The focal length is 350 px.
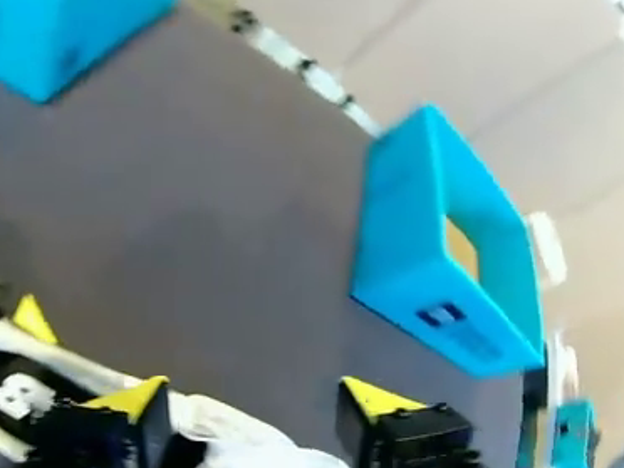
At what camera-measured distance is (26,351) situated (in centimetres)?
13.9

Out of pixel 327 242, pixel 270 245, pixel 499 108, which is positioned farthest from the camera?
pixel 499 108

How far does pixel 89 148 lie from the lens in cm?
28.6

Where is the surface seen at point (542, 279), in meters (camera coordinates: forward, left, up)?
(1.987, -1.558, -0.271)

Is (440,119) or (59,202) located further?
(440,119)

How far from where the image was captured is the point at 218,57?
462 mm

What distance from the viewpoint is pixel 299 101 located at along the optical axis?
0.537 m

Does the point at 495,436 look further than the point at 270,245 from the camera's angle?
Yes

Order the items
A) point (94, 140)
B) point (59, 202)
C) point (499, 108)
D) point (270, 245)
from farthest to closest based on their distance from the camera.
point (499, 108), point (270, 245), point (94, 140), point (59, 202)

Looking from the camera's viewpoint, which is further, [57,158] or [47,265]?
[57,158]

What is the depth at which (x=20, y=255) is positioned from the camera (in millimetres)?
211

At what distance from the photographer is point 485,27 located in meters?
1.504

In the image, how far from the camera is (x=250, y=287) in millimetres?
346

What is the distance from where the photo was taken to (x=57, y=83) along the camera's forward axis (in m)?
0.267

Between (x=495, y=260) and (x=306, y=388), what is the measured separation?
0.542 metres

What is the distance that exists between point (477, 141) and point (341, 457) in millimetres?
2059

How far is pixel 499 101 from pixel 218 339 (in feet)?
6.701

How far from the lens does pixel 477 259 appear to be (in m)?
0.733

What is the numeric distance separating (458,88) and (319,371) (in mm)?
1947

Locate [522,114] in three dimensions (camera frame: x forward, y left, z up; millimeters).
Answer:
(1706, -1241, 686)

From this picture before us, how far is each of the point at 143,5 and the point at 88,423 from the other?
1.514ft

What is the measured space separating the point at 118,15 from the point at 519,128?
6.871ft

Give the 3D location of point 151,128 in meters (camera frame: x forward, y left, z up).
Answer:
(0.342, 0.169, 0.117)
